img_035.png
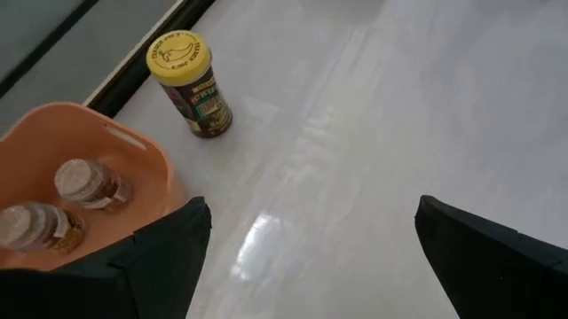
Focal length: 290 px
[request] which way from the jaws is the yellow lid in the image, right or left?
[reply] left
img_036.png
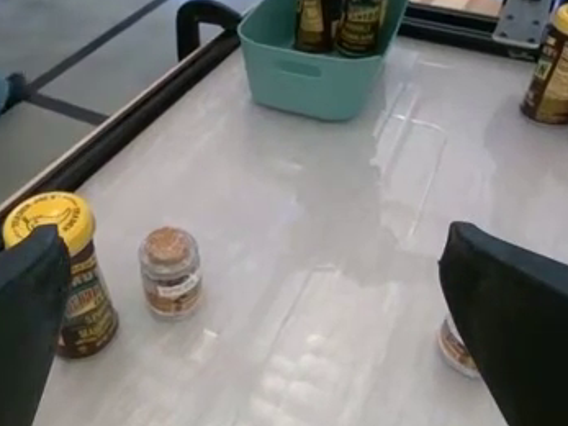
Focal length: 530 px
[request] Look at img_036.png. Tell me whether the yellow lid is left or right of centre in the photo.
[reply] left
